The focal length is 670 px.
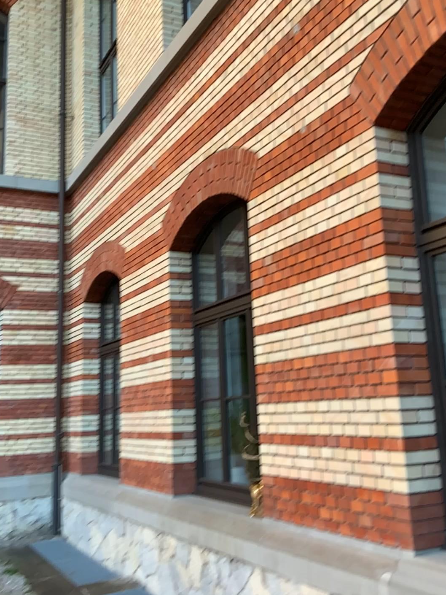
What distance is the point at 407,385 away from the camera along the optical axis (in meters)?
3.64

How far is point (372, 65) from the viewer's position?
3907 mm

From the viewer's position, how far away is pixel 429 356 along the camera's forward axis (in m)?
3.81

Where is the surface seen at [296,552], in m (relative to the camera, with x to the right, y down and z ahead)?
(0.46, 1.56, 4.19)

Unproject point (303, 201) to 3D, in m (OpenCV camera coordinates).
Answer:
(0.54, -0.65, 4.47)

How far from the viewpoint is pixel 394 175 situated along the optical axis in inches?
150

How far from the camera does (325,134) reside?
4332mm

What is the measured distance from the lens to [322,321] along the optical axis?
4.20 metres

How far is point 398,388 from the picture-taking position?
3.64m

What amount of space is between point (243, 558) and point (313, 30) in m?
3.63

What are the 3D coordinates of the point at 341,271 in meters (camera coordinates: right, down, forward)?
(0.72, -0.16, 4.06)

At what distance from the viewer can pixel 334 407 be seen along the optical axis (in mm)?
4047

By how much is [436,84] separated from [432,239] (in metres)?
0.88

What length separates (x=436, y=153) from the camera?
409cm

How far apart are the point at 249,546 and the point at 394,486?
1.40 metres
